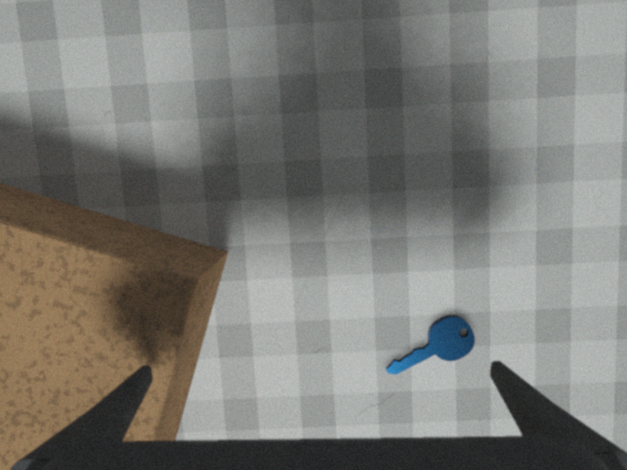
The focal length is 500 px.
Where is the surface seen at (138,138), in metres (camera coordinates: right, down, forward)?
(-0.071, -0.039, 0.202)

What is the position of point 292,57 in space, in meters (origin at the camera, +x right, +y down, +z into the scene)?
(-0.008, -0.070, 0.196)

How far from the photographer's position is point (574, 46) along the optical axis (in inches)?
7.57

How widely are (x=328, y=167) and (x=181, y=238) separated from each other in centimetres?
6.7

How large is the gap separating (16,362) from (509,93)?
0.203 meters

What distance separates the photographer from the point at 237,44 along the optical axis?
0.196m

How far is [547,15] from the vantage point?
7.51 inches

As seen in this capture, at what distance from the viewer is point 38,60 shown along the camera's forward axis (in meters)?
0.199

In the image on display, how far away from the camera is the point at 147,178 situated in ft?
0.670

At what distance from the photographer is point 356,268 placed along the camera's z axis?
20.7 cm

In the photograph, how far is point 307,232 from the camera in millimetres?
206

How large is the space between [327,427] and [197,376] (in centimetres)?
6.1

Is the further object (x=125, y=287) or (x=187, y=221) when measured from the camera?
(x=187, y=221)

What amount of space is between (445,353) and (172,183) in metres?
0.134

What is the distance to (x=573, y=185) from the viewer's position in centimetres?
20.0

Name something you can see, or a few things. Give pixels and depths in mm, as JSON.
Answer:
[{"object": "box", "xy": [79, 321], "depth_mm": 160}, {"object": "key", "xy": [439, 344], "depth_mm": 207}]

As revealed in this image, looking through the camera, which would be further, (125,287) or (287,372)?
(287,372)
